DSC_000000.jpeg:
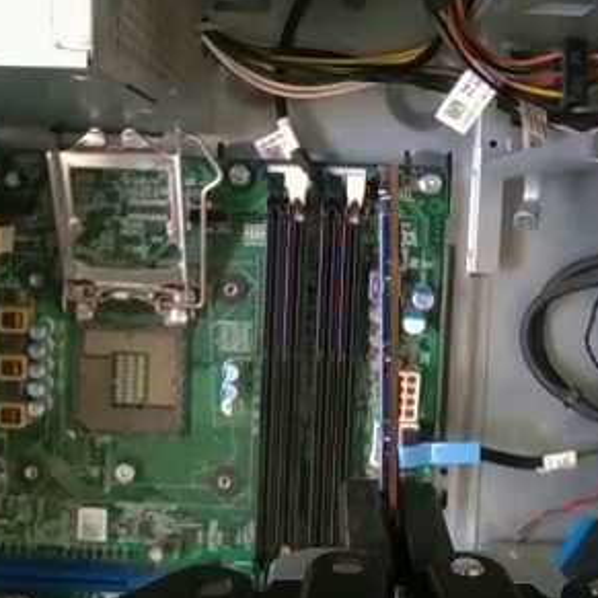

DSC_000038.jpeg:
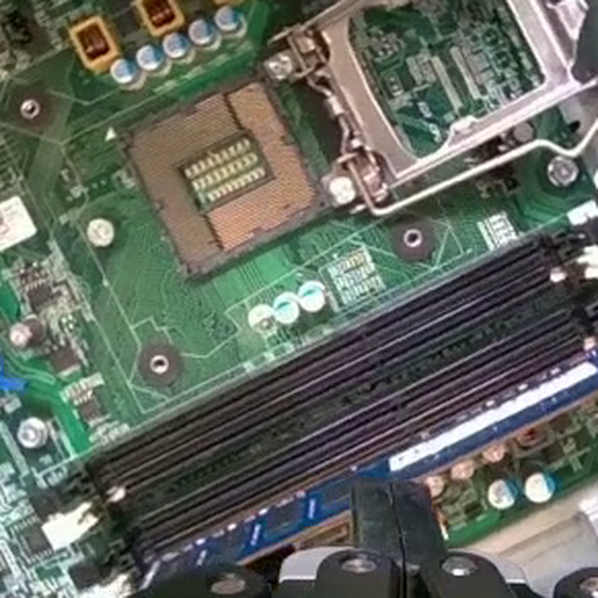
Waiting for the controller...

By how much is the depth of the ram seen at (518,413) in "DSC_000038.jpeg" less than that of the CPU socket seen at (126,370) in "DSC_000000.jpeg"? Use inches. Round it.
5 inches

